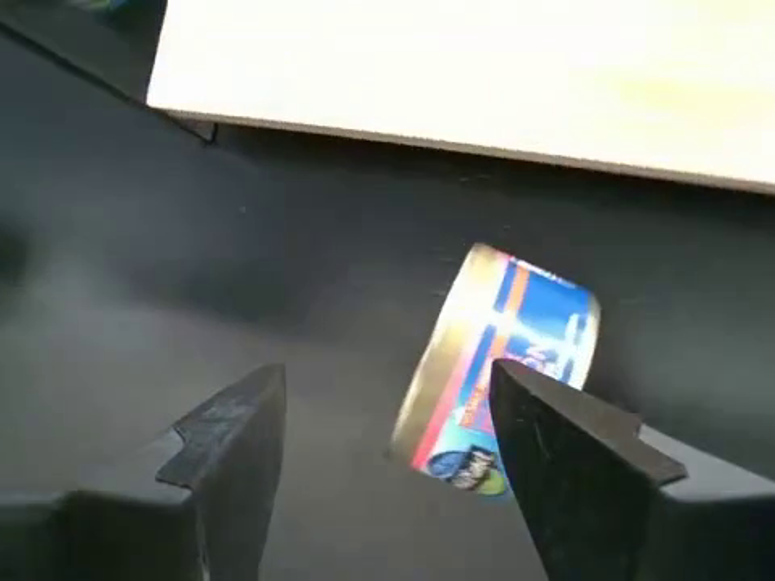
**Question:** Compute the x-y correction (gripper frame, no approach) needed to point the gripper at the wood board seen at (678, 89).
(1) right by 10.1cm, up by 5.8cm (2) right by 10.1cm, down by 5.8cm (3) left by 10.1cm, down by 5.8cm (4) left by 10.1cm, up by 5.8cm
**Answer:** 1

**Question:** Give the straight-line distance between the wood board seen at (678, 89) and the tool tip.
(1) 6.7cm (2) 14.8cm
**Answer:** 2

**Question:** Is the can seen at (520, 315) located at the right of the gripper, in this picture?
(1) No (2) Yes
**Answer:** 2

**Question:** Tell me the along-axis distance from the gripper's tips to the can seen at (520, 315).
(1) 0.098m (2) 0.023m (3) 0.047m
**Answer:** 3

